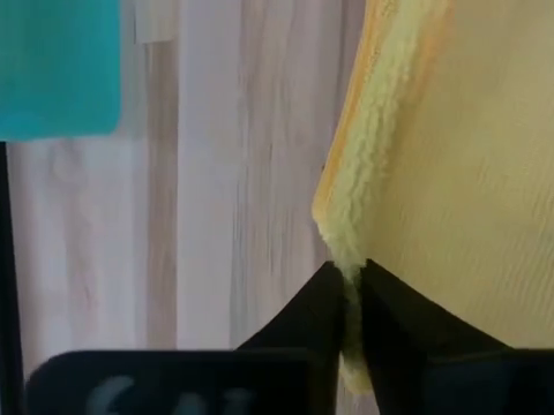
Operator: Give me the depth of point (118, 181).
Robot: 24.3 cm.
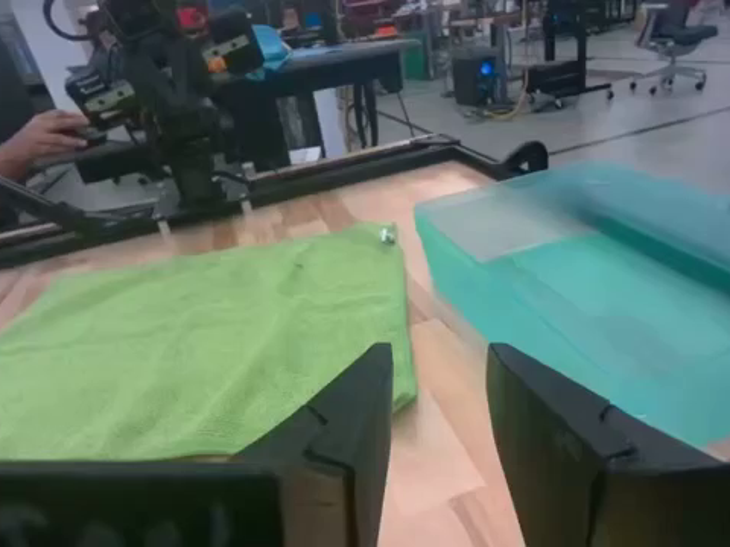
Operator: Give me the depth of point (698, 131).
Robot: 332.6 cm.
